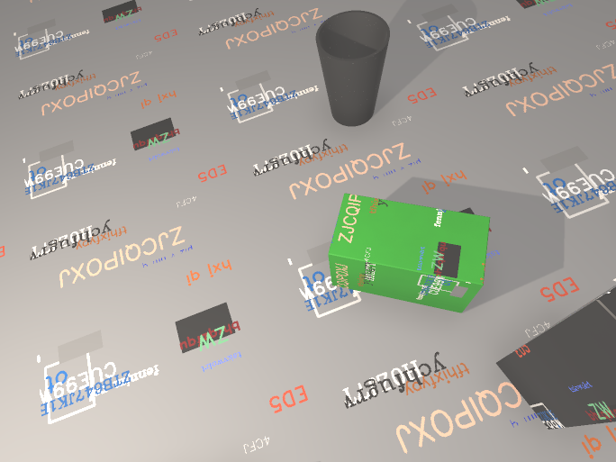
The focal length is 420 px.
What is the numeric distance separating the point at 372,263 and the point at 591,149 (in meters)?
0.31

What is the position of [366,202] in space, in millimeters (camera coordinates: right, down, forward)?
(54, -26, 391)

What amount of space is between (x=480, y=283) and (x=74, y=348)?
1.322 ft

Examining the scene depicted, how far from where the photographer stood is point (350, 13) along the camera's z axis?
18.51 inches

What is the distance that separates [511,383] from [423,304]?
0.10m

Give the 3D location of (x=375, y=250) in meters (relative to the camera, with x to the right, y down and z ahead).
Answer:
(0.058, 0.018, 0.367)

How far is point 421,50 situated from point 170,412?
0.54 meters

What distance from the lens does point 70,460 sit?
38.3cm

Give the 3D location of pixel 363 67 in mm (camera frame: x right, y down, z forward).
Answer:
(57, -168, 445)

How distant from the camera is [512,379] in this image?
0.37 metres

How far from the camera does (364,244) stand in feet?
1.22

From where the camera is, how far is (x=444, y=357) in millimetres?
396

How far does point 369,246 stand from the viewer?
0.37 meters

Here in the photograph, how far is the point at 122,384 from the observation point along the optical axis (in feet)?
1.35

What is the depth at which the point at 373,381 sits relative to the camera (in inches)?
15.41

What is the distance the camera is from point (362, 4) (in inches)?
25.23

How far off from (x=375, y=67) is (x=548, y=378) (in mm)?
331
